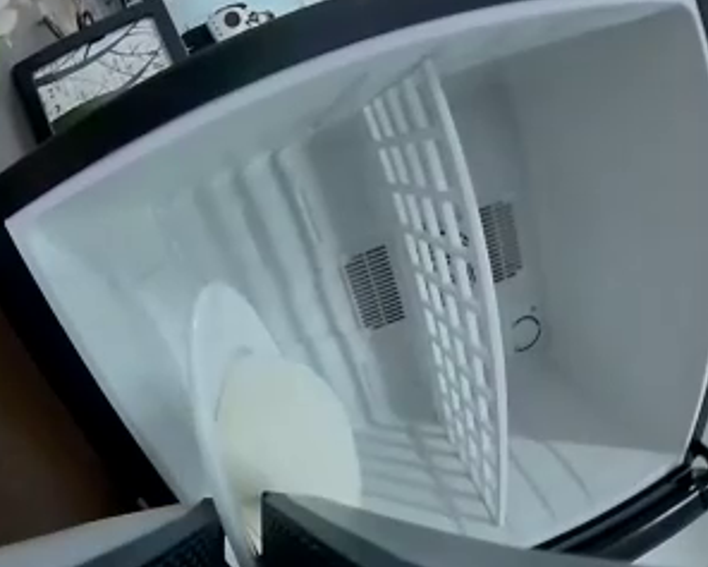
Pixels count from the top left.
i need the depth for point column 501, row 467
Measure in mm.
Close to 262mm.

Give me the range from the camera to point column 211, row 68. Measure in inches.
Its depth is about 5in.

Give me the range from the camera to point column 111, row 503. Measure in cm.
Point column 111, row 503 sits about 17cm away.

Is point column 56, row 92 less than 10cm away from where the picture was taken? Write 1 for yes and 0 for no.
0

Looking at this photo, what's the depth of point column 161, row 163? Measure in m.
Maybe 0.16m.

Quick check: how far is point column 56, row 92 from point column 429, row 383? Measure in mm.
Just about 504mm.

